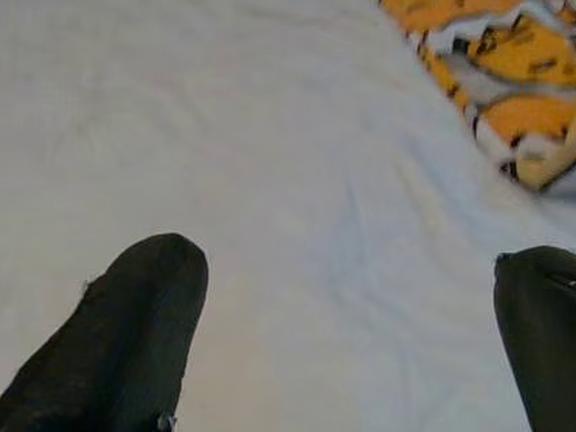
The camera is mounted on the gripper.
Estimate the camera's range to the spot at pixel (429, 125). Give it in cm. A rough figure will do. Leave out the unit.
46
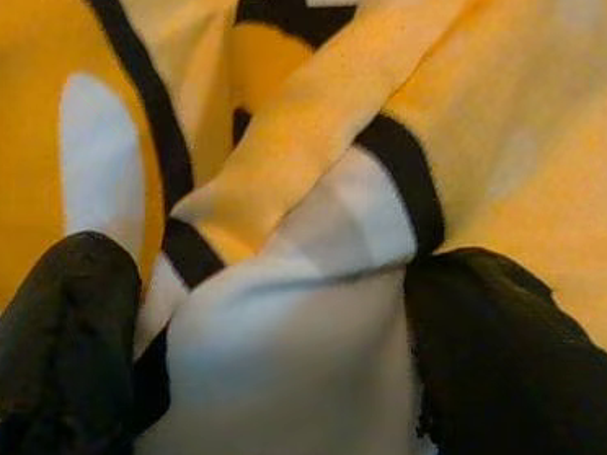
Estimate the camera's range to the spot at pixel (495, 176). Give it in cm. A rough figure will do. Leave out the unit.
10
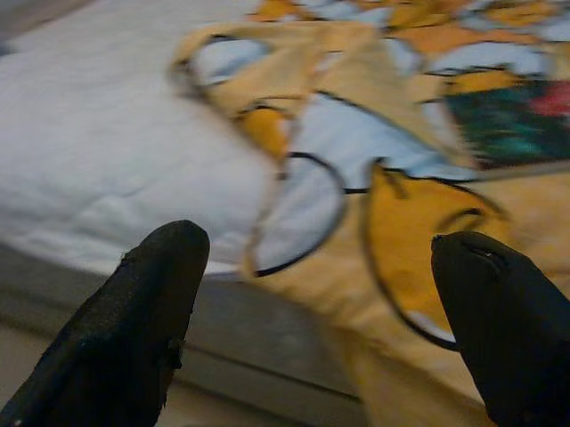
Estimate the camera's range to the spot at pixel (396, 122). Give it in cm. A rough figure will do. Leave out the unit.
34
